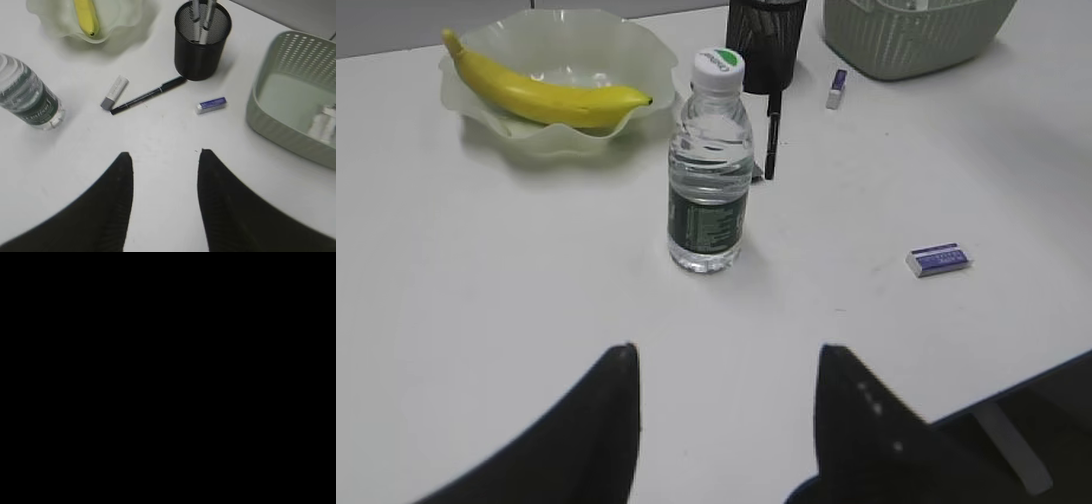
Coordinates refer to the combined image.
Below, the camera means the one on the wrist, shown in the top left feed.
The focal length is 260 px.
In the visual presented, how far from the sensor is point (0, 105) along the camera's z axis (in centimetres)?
31.8

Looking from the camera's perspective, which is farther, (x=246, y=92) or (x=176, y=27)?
(x=246, y=92)

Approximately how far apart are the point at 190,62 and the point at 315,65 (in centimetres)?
19.8

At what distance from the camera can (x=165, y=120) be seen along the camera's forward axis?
16.24 inches

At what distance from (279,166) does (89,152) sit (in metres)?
0.29

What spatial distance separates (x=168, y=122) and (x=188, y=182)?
0.10m

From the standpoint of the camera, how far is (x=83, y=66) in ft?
1.46

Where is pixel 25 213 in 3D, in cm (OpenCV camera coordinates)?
(-20.3, 13.8, 36.9)

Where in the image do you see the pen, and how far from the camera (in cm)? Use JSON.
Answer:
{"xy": [148, 94], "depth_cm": 42.2}

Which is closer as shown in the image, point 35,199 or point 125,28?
point 35,199

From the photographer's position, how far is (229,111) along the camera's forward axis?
1.367ft

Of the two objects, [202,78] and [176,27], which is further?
[202,78]

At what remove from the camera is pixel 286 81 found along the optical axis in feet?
1.42

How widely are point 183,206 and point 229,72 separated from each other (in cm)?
23.1

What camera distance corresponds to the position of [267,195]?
37.2 centimetres

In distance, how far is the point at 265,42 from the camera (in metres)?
0.47

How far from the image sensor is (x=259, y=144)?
39.8 centimetres

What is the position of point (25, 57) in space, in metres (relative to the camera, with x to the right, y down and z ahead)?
(-0.250, -0.102, 0.453)
